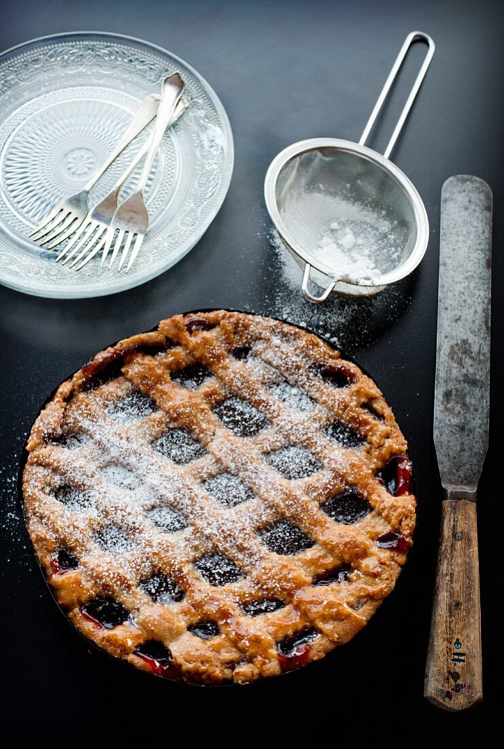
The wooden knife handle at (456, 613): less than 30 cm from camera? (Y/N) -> N
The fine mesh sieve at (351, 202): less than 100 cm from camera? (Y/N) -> Y
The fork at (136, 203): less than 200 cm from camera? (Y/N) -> Y
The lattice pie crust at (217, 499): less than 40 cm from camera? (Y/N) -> N
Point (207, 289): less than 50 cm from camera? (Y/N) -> N
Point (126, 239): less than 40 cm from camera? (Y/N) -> N
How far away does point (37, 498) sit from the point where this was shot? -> It's about 64.9 cm away.
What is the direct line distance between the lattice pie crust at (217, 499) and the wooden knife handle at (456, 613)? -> Looks like 15.9 cm.
